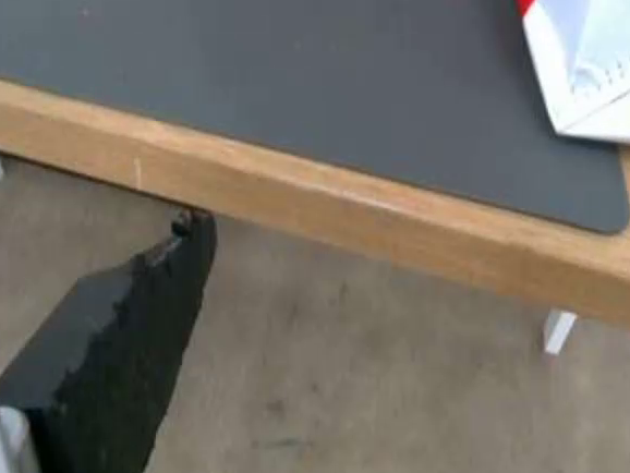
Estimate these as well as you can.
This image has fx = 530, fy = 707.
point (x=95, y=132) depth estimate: 22.4 centimeters
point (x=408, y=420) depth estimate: 98.0 centimeters
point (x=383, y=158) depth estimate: 21.1 centimeters
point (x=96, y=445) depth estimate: 8.5 centimeters
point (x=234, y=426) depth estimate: 96.9 centimeters
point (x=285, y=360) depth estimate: 104.2 centimeters
